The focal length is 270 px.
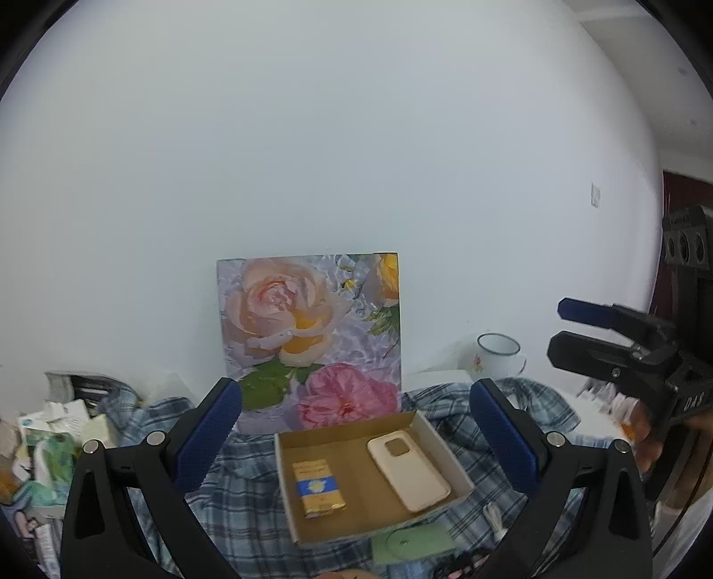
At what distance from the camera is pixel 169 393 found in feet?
1.313

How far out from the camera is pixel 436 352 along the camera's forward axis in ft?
2.071

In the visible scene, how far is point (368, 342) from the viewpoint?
45.6 centimetres

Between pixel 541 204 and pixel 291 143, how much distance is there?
0.669 metres

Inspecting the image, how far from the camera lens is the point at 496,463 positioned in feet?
1.113

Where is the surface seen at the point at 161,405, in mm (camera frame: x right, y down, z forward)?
(-317, 172, 340)

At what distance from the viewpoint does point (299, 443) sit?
1.258 ft

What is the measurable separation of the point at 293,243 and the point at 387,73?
38.3cm

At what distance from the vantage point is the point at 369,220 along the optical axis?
47.7cm

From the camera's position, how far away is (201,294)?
0.413 m

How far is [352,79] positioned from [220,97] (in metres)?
0.234

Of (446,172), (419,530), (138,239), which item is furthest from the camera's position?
(446,172)

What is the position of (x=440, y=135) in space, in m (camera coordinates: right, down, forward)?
(0.171, -0.336, 0.468)

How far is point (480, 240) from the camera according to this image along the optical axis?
575 mm

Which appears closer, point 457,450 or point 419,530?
point 419,530

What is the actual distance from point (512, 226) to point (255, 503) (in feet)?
2.550

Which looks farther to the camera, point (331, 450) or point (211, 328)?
point (211, 328)
